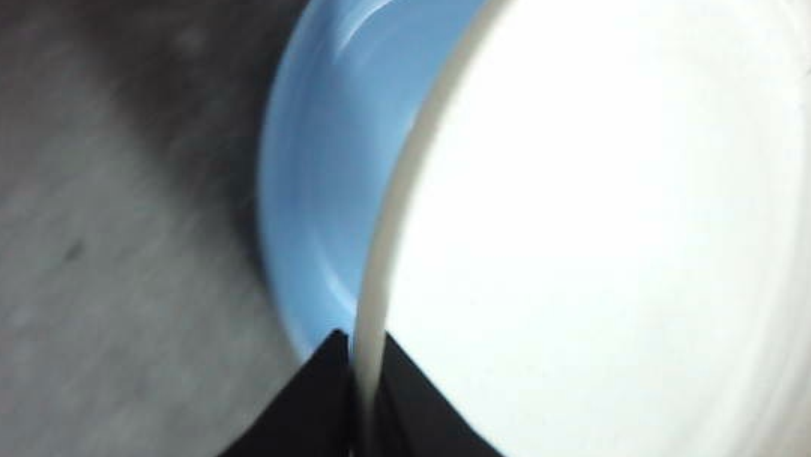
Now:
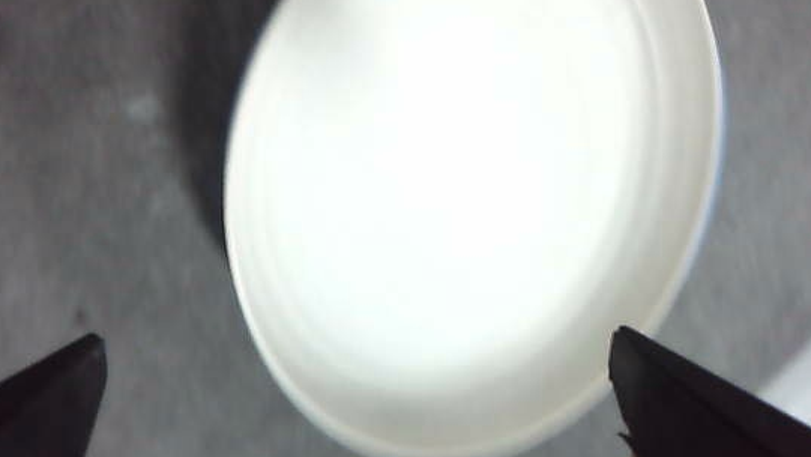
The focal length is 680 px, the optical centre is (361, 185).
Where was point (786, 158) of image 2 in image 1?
hidden
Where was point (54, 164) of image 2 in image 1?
[92, 77]
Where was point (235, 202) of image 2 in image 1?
[275, 143]
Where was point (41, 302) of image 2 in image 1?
[44, 223]
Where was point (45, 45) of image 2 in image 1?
out of view
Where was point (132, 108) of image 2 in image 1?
[178, 40]
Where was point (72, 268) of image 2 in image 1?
[85, 192]
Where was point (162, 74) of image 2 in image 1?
[212, 13]
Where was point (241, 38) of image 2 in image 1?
out of view
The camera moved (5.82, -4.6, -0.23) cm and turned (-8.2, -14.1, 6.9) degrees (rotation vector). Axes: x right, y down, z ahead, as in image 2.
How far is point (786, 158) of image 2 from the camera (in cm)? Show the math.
In image 1: hidden, so can't triangulate
Depth: about 33.5 cm
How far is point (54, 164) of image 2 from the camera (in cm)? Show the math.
In image 1: (92, 77)
Lens distortion: small
Without the rotation = (92, 77) rotated by (8.2, 14.1, -6.9) degrees = (251, 7)
Parallax in x = 251 - 54 = 197 px
Pixels from centre = 251 - 361 = -110 px
Depth = (focal length * move right - pixels from centre * move ahead) / parallax = (680 * 5.82 - (-110) * (-0.23)) / 197 = (3957.6 - 25.3) / 197 = 3932.3 / 197 = 20.0 cm
